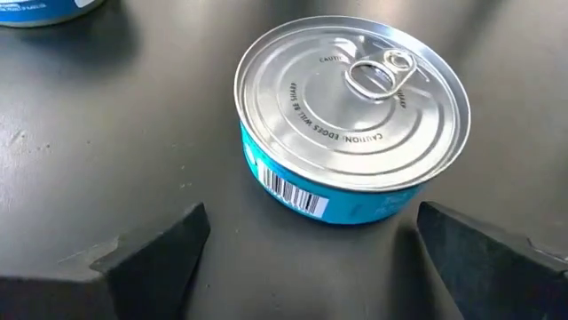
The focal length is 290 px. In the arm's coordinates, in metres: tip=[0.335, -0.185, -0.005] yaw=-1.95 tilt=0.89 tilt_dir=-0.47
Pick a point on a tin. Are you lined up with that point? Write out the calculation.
Tin: pixel (351, 102)
Where the gripper would land if lowered vertically: (313, 213)
Gap right in the image ≈ 0.009 m
Gap up in the image ≈ 0.027 m
Image right, in the arm's axes = (cos(yaw), sin(yaw)) = (cos(-1.95), sin(-1.95)) = (-0.370, -0.929)
Image up, in the arm's axes = (-sin(yaw), cos(yaw)) = (0.929, -0.370)
Move = gap right × image right + gap up × image up = 0.009 × (-0.370, -0.929) + 0.027 × (0.929, -0.370) = (0.022, -0.018) m
New position = tip + move = (0.335, -0.185) + (0.022, -0.018) = (0.357, -0.203) m
Distance to move = √(0.022² + (-0.018)²) = 0.028 m
Lined up (within 0.02 m)? 0.028 ≥ 0.02, so no
